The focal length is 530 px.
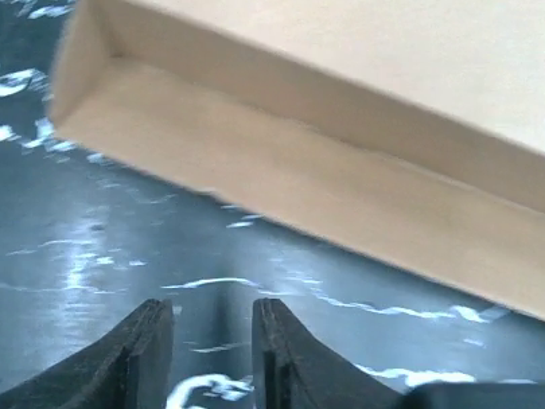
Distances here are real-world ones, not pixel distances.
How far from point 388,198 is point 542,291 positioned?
0.245 ft

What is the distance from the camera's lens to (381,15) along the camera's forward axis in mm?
177

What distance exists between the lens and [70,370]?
8.4 cm

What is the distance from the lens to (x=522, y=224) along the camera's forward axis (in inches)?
9.23

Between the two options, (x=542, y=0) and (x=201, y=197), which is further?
(x=201, y=197)

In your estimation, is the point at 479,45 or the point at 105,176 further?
the point at 105,176

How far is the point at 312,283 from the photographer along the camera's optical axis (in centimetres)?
22.8

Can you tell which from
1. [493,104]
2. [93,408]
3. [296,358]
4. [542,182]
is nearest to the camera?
[93,408]

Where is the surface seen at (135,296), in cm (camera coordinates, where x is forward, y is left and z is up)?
(21.9, 5.8, -3.9)

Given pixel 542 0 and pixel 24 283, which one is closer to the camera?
pixel 542 0

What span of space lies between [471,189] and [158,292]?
141 millimetres

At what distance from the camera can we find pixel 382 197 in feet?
0.745

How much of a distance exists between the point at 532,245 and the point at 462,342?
0.051m

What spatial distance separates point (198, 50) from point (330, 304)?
0.116m

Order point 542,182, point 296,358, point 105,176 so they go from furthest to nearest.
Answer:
1. point 105,176
2. point 542,182
3. point 296,358

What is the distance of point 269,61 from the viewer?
179 millimetres

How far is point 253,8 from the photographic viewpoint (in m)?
0.172

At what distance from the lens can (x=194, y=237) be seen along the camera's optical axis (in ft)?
0.736

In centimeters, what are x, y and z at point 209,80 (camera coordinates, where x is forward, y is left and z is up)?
(21.0, 2.5, 4.8)

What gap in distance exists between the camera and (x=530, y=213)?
0.236 metres

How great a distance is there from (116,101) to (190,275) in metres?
0.076

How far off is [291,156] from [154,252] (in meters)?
0.070

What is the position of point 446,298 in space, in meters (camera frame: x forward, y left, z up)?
(0.233, -0.076, -0.041)
